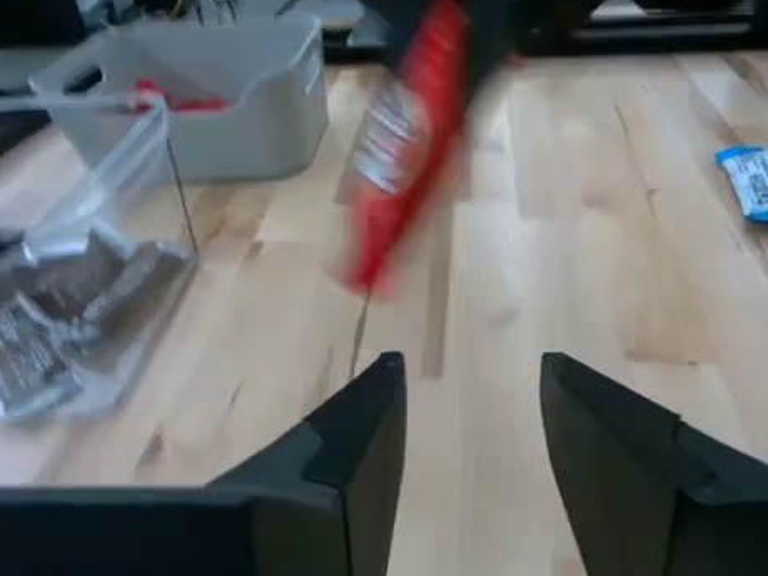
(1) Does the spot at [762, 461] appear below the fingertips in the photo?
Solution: Yes.
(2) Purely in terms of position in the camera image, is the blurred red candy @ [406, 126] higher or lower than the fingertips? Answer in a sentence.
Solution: In the camera image, the blurred red candy @ [406, 126] appears higher than the fingertips.
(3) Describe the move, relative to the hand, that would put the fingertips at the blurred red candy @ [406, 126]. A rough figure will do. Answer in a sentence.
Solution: I can touch the blurred red candy @ [406, 126] with my fingertips by moving 1 cm left, 5 cm up and 4 cm forward.
